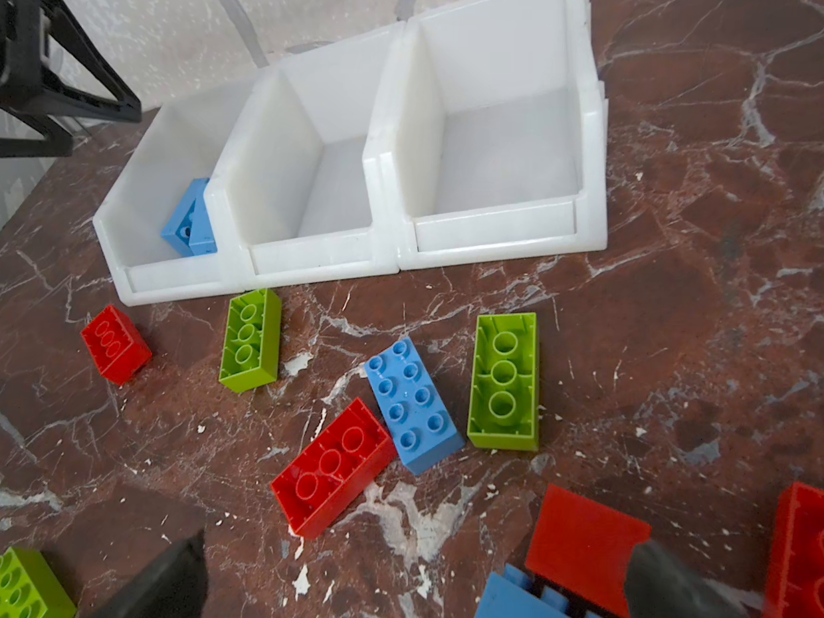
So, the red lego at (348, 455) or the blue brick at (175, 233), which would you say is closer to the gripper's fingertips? red lego
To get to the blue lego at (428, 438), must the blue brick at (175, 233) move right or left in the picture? right
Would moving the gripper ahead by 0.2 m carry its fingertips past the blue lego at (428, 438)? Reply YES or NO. YES
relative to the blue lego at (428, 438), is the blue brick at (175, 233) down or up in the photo up
